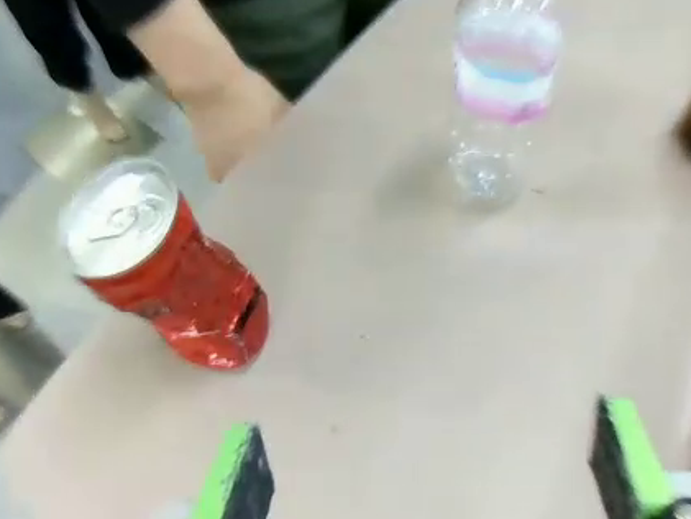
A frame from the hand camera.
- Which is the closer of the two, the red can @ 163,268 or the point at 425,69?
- The red can @ 163,268
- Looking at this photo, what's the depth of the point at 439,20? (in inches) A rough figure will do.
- About 17 inches
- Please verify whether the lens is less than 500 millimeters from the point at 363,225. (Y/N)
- Y
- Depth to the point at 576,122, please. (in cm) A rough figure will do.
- About 38 centimeters
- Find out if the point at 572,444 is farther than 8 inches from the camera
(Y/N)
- Y
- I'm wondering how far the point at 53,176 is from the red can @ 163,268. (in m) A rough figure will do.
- About 1.50 meters
